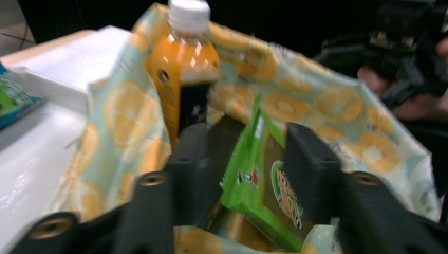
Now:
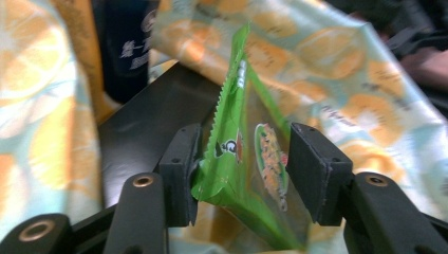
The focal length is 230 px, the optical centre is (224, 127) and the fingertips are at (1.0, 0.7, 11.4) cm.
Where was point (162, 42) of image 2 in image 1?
[215, 101]
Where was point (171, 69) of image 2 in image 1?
[222, 120]
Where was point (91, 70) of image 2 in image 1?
[171, 124]
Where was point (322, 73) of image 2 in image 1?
[336, 118]
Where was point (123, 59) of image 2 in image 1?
[192, 118]
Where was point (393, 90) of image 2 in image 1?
[386, 129]
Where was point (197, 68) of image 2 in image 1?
[239, 118]
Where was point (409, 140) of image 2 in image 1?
[403, 169]
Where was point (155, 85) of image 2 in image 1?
[210, 131]
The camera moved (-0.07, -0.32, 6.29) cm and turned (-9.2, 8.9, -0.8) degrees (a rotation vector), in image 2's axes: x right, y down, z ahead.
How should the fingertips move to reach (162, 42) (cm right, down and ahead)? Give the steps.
In image 1: (215, 101)
Lens distortion: small
Without the rotation = (215, 101) rotated by (9.2, -8.9, 0.8) degrees = (178, 61)
Shift in y = 61 − 42 = 19 px
Pixels from centre = 61 − 127 = -66 px
Depth = (focal length × move down − pixels from centre × move ahead) / shift = (230 × (-0.32) − (-66) × 6.29) / 19 = (-73.6 − (-415.14)) / 19 = 341.54 / 19 = 18.0 cm
Right of the camera = (x − centre x) × depth / focal length = (162 − 224) × 18.0 / 230 = -4.9 cm
Down from the camera = (y − centre y) × depth / focal length = (42 − 127) × 18.0 / 230 = -6.7 cm
Offset = (right, down, depth) − fingertips = (-4.9, -6.7, 18.0) − (1.0, 0.7, 11.4) = (-5.9, -7.4, 6.6) cm
Would the fingertips close on that exact spot? no
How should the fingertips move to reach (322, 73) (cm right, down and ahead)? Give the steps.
In image 1: (336, 118)
Lens distortion: small
Without the rotation = (336, 118) rotated by (9.2, -8.9, 0.8) degrees = (296, 83)
Shift in x = 296 − 322 = -26 px
Pixels from centre = 296 − 224 = 72 px
Depth = (focal length × move right − pixels from centre × move ahead) / shift = (230 × (-0.07) − 72 × 6.29) / (-26) = (-16.1 − 452.88) / (-26) = -468.98 / (-26) = 18.0 cm
Right of the camera = (x − centre x) × depth / focal length = (322 − 224) × 18.0 / 230 = 7.7 cm
Down from the camera = (y − centre y) × depth / focal length = (73 − 127) × 18.0 / 230 = -4.2 cm
Offset = (right, down, depth) − fingertips = (7.7, -4.2, 18.0) − (1.0, 0.7, 11.4) = (6.7, -4.9, 6.6) cm
Would the fingertips close on that exact spot? no
